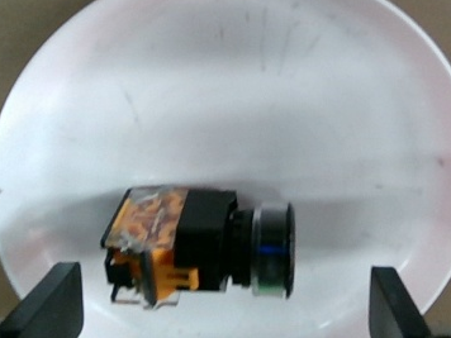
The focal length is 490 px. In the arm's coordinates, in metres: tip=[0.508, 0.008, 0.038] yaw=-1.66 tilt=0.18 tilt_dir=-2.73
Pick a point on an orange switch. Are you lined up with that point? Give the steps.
Orange switch: pixel (200, 242)
Going straight down, the gripper lands at: (229, 261)
Error right in the image ≈ -0.010 m
Error up in the image ≈ 0.009 m
Image right, in the arm's axes = (cos(yaw), sin(yaw)) = (cos(-1.66), sin(-1.66)) = (-0.089, -0.996)
Image up, in the arm's axes = (-sin(yaw), cos(yaw)) = (0.996, -0.089)
Move = error right × image right + error up × image up = -0.010 × (-0.089, -0.996) + 0.009 × (0.996, -0.089) = (0.010, 0.009) m
New position = tip + move = (0.508, 0.008) + (0.010, 0.009) = (0.518, 0.017) m
Length of the move = √(0.010² + 0.009²) = 0.013 m
Lined up (within 0.02 m)? 0.013 < 0.02, so yes
